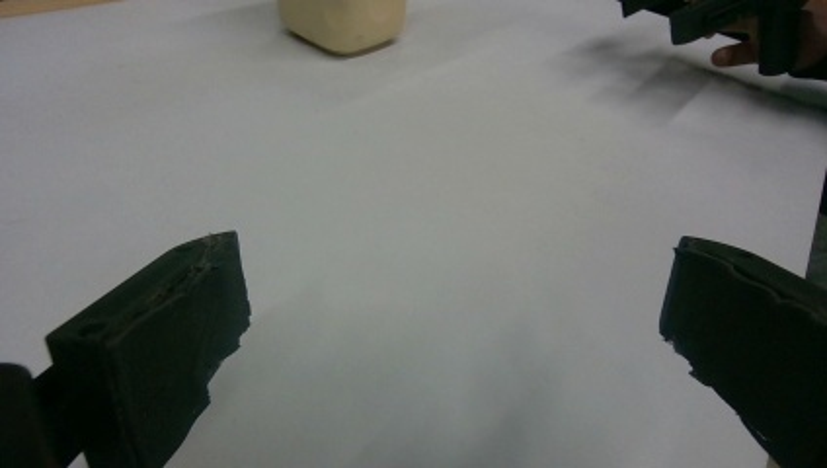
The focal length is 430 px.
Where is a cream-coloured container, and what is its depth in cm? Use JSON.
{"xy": [348, 26], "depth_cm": 30.6}
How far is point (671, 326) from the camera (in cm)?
8.0
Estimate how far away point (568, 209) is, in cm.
23.2
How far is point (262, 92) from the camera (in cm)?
27.8
